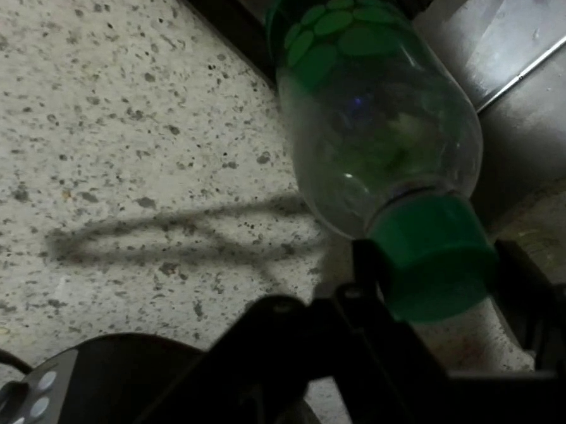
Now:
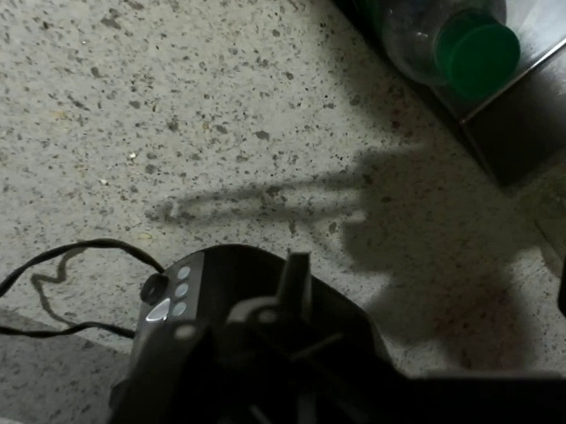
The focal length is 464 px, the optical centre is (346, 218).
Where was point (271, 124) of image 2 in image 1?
[156, 188]
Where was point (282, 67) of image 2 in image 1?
[163, 120]
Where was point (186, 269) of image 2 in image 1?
[52, 375]
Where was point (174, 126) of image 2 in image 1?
[22, 196]
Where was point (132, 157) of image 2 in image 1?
out of view
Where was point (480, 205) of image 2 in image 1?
hidden
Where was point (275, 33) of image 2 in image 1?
[148, 77]
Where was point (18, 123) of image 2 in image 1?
out of view
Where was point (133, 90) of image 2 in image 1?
out of view
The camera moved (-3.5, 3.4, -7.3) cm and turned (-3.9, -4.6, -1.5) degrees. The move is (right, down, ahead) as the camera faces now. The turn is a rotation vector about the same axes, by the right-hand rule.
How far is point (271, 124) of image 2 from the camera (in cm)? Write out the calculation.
Match in image 1: (156, 188)
Lens distortion: small
Without the rotation = (156, 188) rotated by (3.9, 4.6, 1.5) degrees = (198, 153)
Shift in x = 198 - 271 = -73 px
Pixels from centre = 198 - 346 = -148 px
Depth = (focal length × move right - pixels from centre × move ahead) / shift = (464 × (-3.5) - (-148) × (-7.3)) / (-73) = (-1624 - 1080.4) / (-73) = -2704.4 / (-73) = 37.0 cm
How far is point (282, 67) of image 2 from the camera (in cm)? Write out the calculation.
Match in image 1: (163, 120)
Lens distortion: small
Without the rotation = (163, 120) rotated by (3.9, 4.6, 1.5) degrees = (205, 85)
Shift in x = 205 - 282 = -77 px
Pixels from centre = 205 - 346 = -141 px
Depth = (focal length × move right - pixels from centre × move ahead) / shift = (464 × (-3.5) - (-141) × (-7.3)) / (-77) = (-1624 - 1029.3) / (-77) = -2653.3 / (-77) = 34.5 cm
